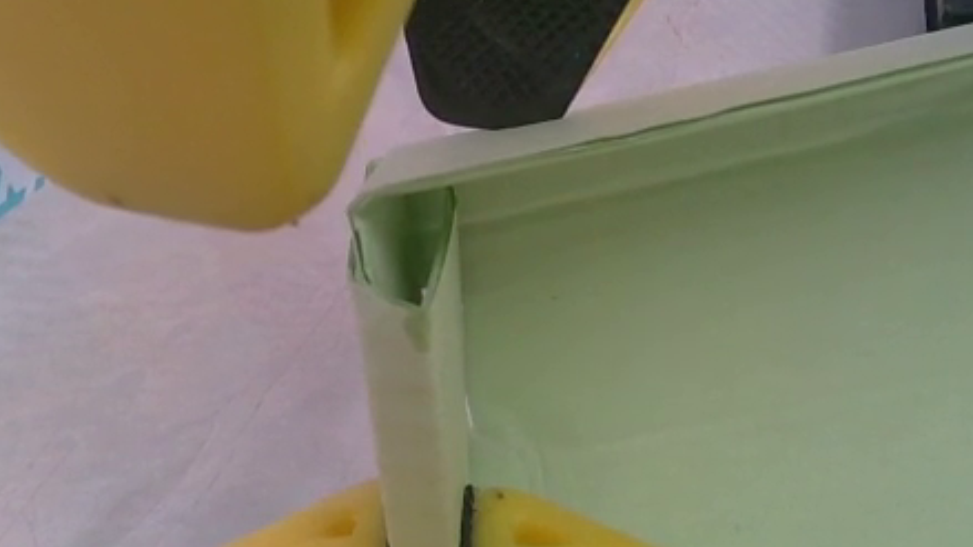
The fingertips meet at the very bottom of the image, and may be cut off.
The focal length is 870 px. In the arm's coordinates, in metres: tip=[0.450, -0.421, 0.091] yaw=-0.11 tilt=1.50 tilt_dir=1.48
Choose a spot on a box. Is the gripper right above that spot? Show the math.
Box: at (814, 326)
Where the gripper would land: (447, 542)
Offset right in the picture ~ 0.047 m
Offset up in the picture ~ 0.022 m
Picture right, in the arm's axes = (cos(yaw), sin(yaw)) = (cos(-0.11), sin(-0.11)) = (0.994, -0.110)
Picture up, in the arm's axes = (-sin(yaw), cos(yaw)) = (0.110, 0.994)
Move = offset right * picture right + offset up * picture up = 0.047 * (0.994, -0.110) + 0.022 * (0.110, 0.994) = (0.049, 0.017) m
Target = tip + move = (0.450, -0.421) + (0.049, 0.017) = (0.499, -0.404) m
Distance to move = sqrt(0.049**2 + 0.017**2) = 0.052 m
Lined up (within 0.02 m)? 0.052 >= 0.02, so no
